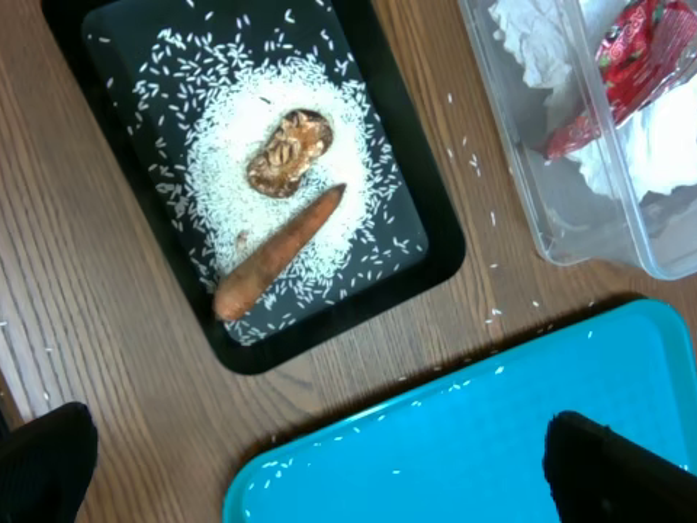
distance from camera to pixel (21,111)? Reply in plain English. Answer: 11.5 inches from the camera.
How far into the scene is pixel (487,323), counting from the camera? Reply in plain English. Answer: Depth: 15.3 inches.
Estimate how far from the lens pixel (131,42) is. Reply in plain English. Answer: It's 11.9 inches away.
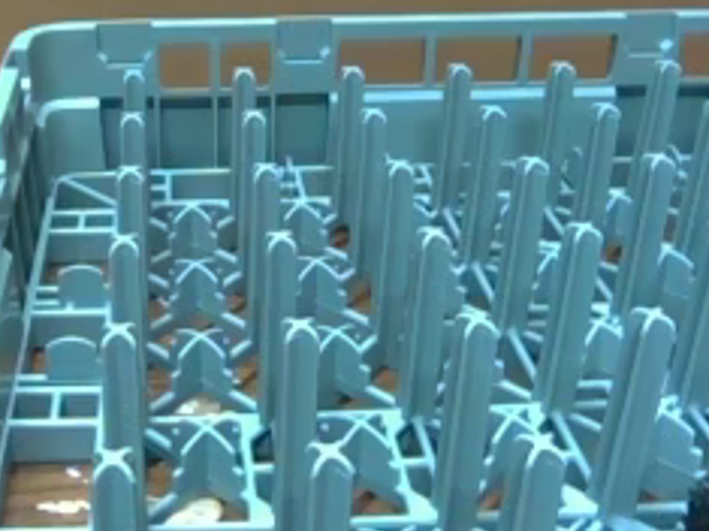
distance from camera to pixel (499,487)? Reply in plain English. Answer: 13.7 inches from the camera.
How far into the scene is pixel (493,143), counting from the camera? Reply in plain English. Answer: Depth: 19.2 inches.
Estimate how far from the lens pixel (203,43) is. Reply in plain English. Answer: It's 20.0 inches away.
